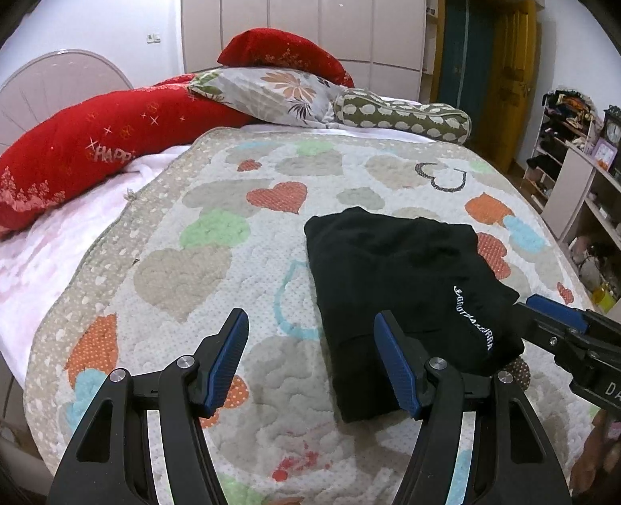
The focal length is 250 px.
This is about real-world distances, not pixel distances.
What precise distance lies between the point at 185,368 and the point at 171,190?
15.95 inches

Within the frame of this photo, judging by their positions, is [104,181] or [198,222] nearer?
[198,222]

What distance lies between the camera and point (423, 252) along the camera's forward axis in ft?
0.706

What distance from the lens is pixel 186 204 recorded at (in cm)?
35.5

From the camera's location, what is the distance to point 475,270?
20.2cm

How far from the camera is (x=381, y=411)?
124 mm

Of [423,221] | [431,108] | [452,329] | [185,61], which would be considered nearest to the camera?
[452,329]

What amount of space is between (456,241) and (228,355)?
0.790 ft

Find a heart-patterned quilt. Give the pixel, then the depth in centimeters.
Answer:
[241, 242], 29.0 centimeters

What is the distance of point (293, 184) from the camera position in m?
0.390

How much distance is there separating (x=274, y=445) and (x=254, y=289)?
0.486 ft

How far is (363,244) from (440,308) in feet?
0.290

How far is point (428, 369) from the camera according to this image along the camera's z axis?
7.1cm

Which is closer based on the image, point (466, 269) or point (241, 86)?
point (466, 269)

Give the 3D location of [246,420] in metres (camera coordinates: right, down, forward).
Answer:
(-0.047, 0.124, 0.148)

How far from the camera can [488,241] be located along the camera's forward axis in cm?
28.9

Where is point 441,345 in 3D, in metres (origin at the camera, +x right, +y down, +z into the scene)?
(0.094, 0.067, 0.151)

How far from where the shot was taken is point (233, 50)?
0.531 m
